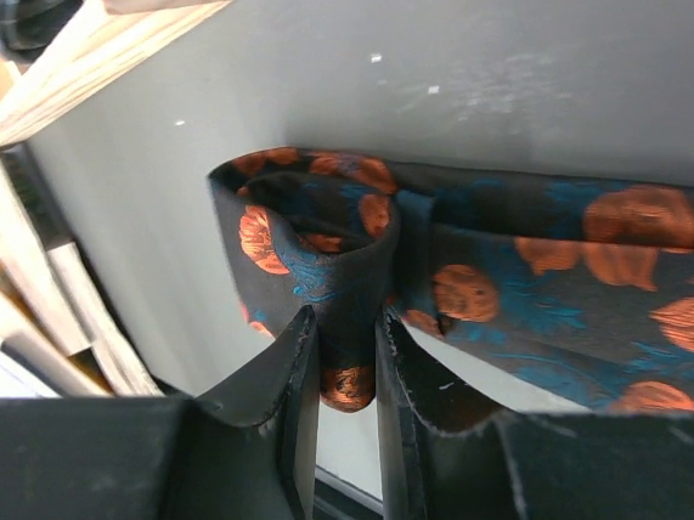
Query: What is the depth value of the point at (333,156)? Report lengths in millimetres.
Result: 164 mm.
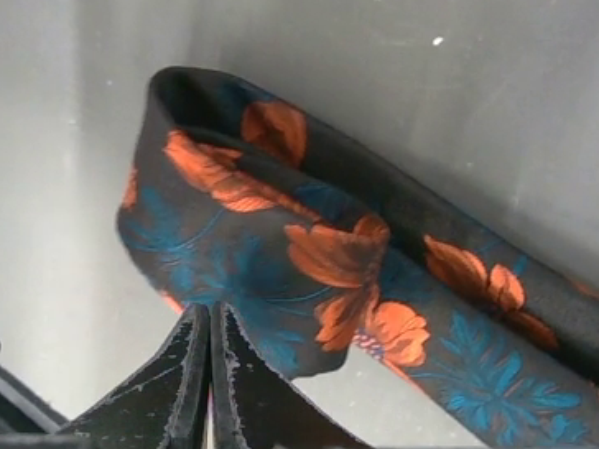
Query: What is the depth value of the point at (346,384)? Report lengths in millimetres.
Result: 201 mm.
